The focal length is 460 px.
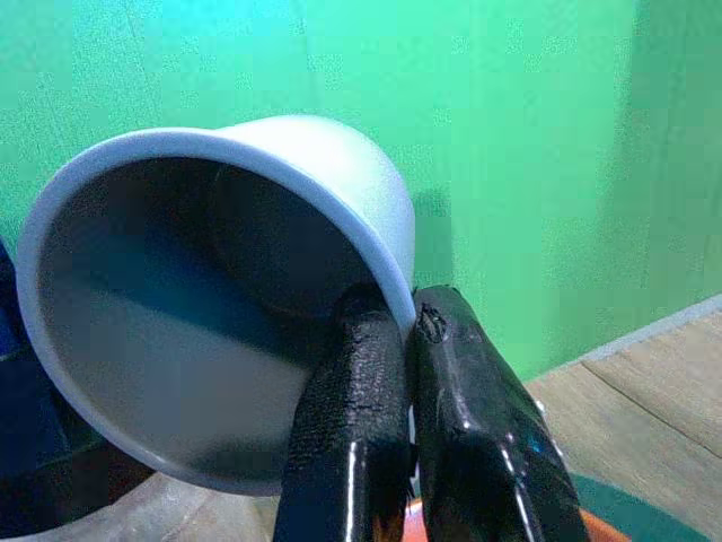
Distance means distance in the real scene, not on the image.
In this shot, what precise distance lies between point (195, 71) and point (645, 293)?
1.387 feet

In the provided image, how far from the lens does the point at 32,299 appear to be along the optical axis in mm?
81

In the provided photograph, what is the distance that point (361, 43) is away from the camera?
0.769 feet

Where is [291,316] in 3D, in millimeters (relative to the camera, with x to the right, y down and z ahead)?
(-25, 16, 159)

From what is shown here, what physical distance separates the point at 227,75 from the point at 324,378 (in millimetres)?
192

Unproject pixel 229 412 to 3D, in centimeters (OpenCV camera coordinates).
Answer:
(-3.4, 3.5, 11.4)

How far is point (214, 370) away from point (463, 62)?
22.3 cm

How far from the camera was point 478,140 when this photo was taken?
0.289 metres

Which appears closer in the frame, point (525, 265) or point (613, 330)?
point (525, 265)

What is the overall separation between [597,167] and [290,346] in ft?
0.982

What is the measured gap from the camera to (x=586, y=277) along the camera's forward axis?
38.6cm

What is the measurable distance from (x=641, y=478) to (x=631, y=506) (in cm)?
5.8

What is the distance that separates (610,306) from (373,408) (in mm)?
419

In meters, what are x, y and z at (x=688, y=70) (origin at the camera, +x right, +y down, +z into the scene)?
(0.246, -0.151, 0.347)

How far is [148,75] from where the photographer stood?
0.667 ft

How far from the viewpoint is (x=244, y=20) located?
210 mm

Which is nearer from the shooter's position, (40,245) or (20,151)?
(40,245)

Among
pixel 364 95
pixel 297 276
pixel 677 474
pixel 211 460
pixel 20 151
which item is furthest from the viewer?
pixel 677 474

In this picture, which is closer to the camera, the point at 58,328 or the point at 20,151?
the point at 58,328

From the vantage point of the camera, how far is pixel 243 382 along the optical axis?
0.416 feet

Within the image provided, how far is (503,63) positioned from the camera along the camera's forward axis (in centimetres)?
27.4

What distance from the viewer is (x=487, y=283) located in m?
0.341

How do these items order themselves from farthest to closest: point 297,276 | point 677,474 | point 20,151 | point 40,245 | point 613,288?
point 613,288 → point 677,474 → point 20,151 → point 297,276 → point 40,245
